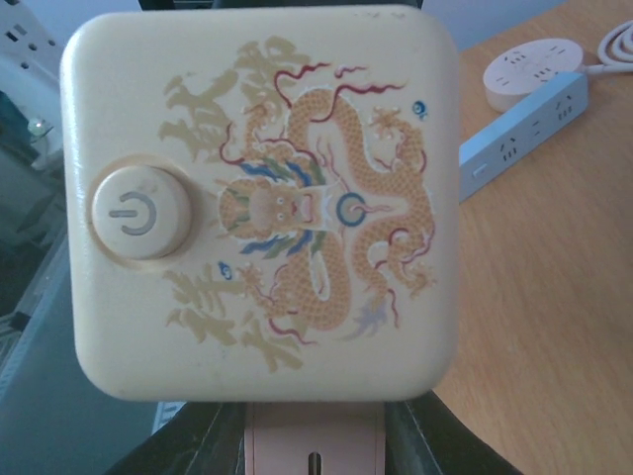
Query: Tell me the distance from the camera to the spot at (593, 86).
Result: Roughly 416 mm from the viewpoint.
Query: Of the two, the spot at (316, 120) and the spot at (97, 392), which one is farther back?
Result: The spot at (97, 392), it's more distant.
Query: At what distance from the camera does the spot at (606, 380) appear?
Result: I'd estimate 258 mm.
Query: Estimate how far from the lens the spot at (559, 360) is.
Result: It's roughly 278 mm from the lens.
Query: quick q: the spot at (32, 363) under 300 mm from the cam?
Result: no
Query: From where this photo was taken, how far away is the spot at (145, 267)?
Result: It's 56 mm away.
